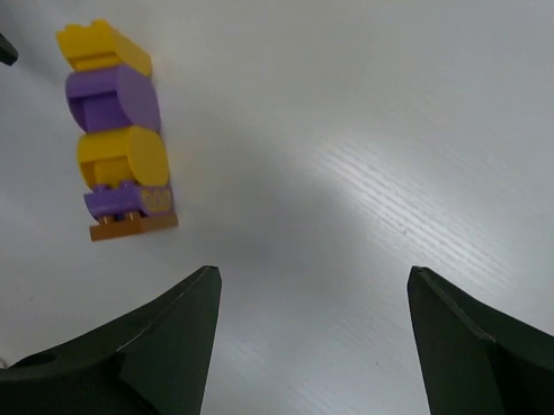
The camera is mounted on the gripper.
[request] Is the purple lego at pixel (108, 98) closer to the image's left edge than to its right edge?
[reply] Yes.
[request] Which side edge of the image is the purple lego at pixel (108, 98) close to, right or left?
[reply] Left.
